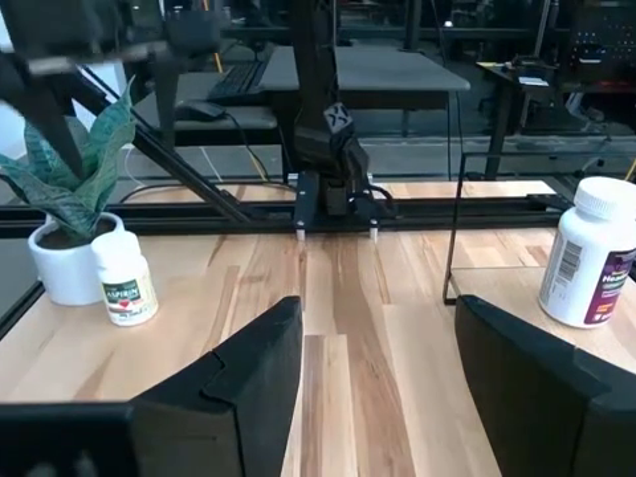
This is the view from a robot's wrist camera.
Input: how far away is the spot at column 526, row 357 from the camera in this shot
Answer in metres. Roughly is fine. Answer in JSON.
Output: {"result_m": 0.07}
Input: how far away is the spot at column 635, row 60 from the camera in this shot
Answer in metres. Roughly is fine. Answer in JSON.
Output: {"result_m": 1.94}
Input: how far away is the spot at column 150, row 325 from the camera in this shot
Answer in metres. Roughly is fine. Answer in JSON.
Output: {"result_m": 0.47}
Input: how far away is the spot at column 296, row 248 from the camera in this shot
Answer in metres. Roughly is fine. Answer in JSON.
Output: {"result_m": 0.60}
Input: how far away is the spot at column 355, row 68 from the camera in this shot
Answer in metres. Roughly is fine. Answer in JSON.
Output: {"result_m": 1.08}
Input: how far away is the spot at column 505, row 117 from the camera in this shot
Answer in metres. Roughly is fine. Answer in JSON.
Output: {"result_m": 2.50}
